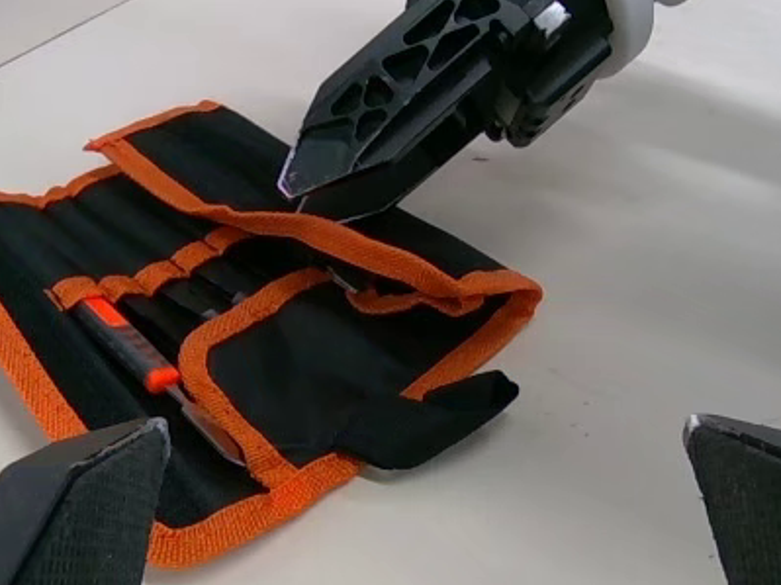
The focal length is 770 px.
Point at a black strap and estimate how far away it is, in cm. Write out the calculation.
Location: (396, 431)
Endpoints: (335, 446), (504, 407)
Apparent size = √((504 − 335)² + (446 − 407)²) = 173 px
True size ≈ 4.9 cm
Depth = focal length × true size / apparent size = 770 × 4.9 / 173 = 21.8 cm
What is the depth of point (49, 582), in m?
0.067
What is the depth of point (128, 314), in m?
0.235
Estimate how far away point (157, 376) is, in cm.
21.1
